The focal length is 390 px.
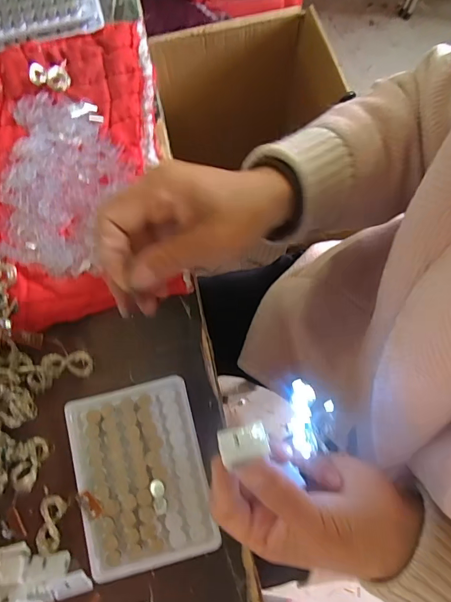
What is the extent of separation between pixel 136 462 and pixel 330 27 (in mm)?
1563

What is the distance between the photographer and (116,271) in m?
0.237

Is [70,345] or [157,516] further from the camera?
[70,345]

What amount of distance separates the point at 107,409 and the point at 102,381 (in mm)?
28

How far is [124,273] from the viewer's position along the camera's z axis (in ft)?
0.781

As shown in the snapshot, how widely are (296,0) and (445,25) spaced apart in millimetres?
506

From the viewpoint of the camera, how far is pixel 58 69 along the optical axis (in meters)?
0.417

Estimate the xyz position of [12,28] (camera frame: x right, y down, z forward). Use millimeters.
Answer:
(-220, -272, 429)

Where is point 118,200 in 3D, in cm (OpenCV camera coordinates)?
(-6.2, -5.4, 23.0)

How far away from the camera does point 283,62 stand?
0.852 meters

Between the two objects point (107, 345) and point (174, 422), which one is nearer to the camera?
point (174, 422)

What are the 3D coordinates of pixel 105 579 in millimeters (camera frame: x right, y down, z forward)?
(-88, 202, 262)

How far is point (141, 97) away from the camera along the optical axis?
413 mm

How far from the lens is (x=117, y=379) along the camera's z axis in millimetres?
325

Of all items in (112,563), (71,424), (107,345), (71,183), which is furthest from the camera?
(71,183)

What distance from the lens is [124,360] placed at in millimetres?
330

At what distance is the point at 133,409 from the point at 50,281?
138mm

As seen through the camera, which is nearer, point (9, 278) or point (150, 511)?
point (150, 511)

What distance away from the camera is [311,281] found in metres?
0.439

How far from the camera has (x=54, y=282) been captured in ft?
1.137

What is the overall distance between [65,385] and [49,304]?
0.071m

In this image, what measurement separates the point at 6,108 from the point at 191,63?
1.573ft

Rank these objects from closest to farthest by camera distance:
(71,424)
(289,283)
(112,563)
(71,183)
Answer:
(112,563) < (71,424) < (71,183) < (289,283)
